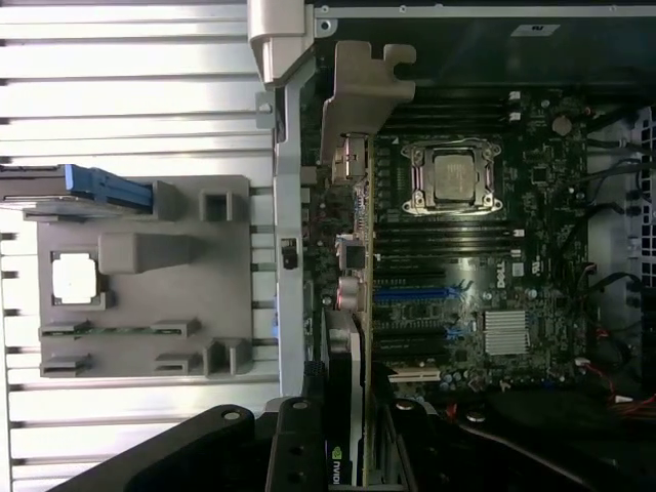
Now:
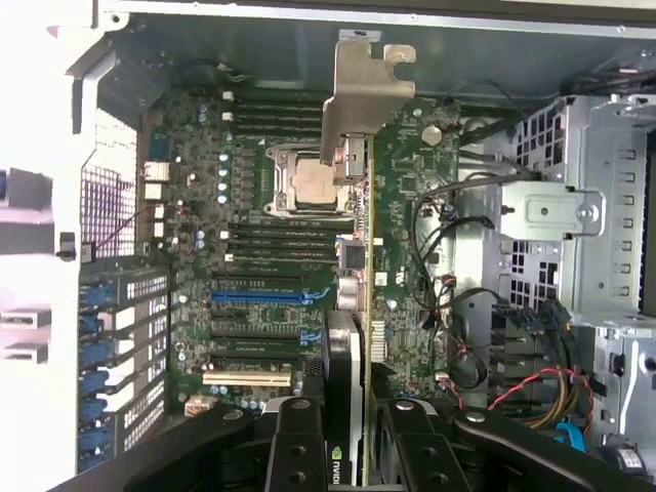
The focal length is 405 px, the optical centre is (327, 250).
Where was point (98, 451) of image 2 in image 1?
hidden
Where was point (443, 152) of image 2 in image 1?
[572, 141]
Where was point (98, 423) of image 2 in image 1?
hidden
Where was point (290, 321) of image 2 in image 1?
[432, 316]
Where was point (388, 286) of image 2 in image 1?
[525, 276]
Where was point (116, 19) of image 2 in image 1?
[325, 26]
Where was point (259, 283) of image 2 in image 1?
[400, 281]
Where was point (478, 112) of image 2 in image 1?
[599, 100]
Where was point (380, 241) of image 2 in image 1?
[522, 232]
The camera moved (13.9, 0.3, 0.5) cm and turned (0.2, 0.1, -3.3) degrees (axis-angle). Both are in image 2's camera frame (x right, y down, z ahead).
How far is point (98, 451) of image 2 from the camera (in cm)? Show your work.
In image 1: hidden, so can't triangulate
Estimated depth ≈ 29.3 cm
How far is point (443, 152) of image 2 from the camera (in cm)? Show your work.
In image 1: (572, 141)
Lens distortion: small
Without the rotation = (572, 141) rotated by (-0.2, -0.1, 3.3) degrees = (577, 157)
Shift in x = 577 - 443 = 134 px
Pixels from centre = 577 - 327 = 250 px
Depth = (focal length × move right - pixels from centre × move ahead) / shift = (405 × 13.9 - 250 × 0.5) / 134 = (5629.5 - 125) / 134 = 5504.5 / 134 = 41.1 cm
